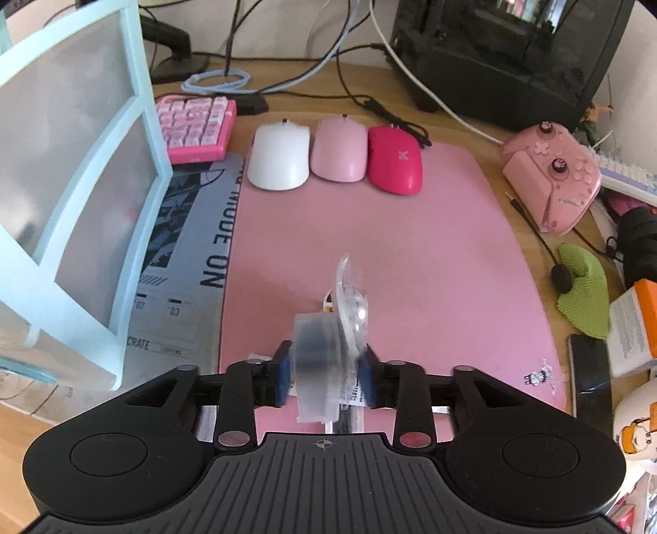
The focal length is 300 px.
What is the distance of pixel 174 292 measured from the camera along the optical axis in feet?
0.742

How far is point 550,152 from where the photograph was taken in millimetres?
278

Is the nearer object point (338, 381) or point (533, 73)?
point (338, 381)

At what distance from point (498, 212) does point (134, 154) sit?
0.385 metres

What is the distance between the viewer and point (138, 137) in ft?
0.692

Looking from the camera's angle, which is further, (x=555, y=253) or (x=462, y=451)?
(x=555, y=253)

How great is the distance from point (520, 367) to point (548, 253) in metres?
0.166

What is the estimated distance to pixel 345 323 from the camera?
0.401ft

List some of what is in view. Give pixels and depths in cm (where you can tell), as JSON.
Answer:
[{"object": "desk", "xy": [493, 135], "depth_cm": 42.6}, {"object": "small clear-wrapped packet", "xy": [322, 362]}, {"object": "pink mat", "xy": [411, 246], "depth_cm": 27.6}]

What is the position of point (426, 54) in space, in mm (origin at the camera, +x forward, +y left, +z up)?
(347, -148, 322)

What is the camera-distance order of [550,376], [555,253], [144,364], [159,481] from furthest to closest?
1. [555,253]
2. [550,376]
3. [144,364]
4. [159,481]

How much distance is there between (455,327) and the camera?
0.780ft

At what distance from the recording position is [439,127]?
0.406 m

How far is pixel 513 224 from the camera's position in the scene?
316 mm

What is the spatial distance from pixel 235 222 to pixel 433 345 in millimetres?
199

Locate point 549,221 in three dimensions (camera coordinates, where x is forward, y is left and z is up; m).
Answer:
(0.291, -0.266, 0.063)

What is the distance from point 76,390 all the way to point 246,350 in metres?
0.149

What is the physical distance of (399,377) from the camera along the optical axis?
0.085 m
